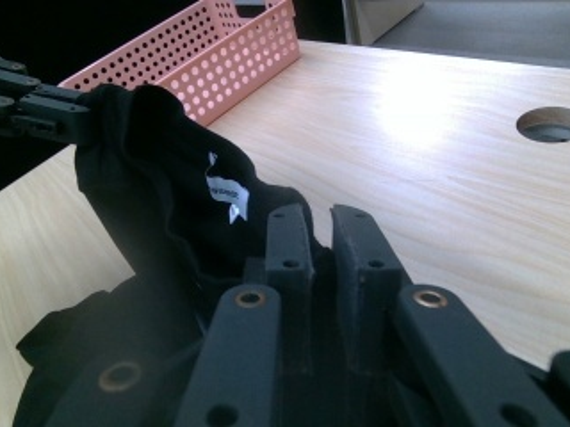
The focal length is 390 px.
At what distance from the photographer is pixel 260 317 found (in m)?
0.064

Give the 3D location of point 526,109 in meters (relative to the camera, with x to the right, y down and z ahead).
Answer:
(0.211, -0.091, 0.338)

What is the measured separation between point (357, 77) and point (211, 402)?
46.8 centimetres

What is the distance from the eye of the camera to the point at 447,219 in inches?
11.13

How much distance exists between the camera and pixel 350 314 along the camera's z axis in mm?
83

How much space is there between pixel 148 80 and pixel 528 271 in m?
0.573

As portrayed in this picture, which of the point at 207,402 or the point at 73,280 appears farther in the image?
the point at 73,280

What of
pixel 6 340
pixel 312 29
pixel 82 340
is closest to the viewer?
pixel 82 340

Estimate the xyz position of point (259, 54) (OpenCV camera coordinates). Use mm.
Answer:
(-34, -207, 502)

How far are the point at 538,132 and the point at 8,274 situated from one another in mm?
528

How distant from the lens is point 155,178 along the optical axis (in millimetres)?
213

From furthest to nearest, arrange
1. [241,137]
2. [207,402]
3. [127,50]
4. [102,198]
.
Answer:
[127,50] → [241,137] → [102,198] → [207,402]

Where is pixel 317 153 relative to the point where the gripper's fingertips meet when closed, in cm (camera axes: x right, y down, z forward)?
(2.5, -6.8, 27.2)

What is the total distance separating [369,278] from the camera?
78 millimetres

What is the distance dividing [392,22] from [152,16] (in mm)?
1366

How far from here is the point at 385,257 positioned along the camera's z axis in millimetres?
81

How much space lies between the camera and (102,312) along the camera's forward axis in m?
0.303

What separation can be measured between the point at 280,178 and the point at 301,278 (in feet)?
0.989

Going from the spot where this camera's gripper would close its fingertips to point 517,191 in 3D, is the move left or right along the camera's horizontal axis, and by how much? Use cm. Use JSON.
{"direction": "right", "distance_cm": 16.1}

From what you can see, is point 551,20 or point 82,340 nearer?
point 82,340

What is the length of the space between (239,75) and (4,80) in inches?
11.90

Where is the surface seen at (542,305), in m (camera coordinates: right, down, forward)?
(0.148, 0.053, 0.222)

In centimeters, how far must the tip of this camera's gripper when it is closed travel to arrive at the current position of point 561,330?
18.1

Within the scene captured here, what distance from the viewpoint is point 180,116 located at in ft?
0.690

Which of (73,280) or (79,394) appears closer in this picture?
(79,394)

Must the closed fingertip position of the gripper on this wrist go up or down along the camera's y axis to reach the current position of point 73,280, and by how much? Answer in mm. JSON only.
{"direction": "down", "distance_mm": 55}

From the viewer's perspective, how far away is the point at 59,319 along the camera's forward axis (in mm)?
309
